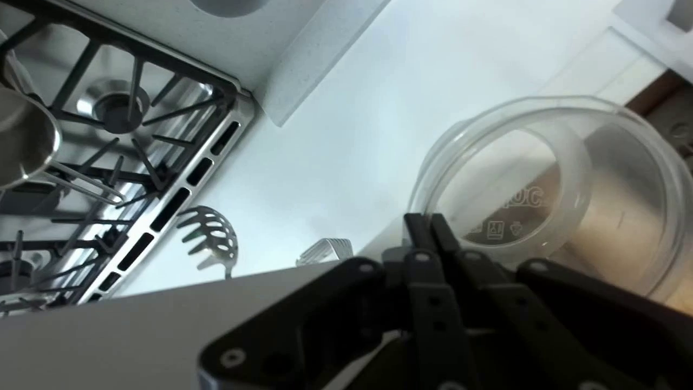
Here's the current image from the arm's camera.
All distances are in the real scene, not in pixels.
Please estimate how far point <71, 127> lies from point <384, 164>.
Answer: Estimated: 529 mm.
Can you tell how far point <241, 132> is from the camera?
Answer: Around 827 mm.
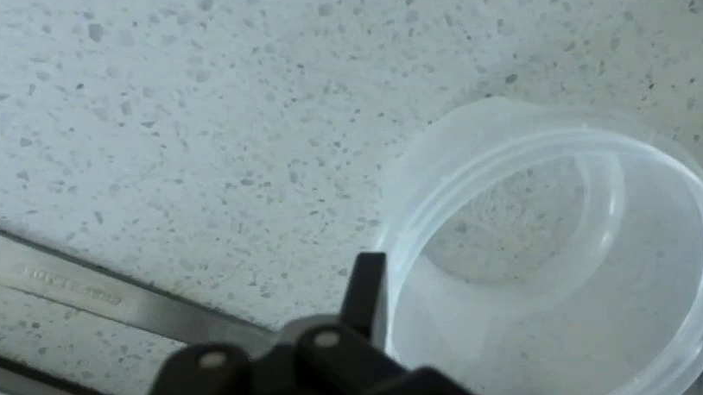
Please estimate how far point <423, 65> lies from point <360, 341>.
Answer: Estimated: 132 mm.
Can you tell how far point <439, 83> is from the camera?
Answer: Around 226 mm.
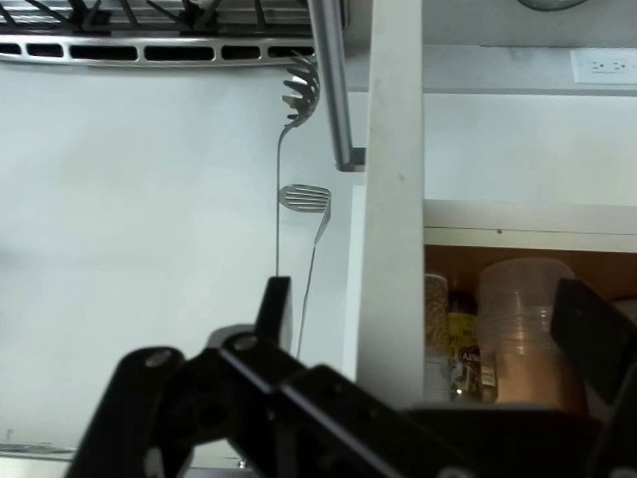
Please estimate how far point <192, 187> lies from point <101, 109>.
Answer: Estimated: 258 mm.
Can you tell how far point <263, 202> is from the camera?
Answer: Around 840 mm.
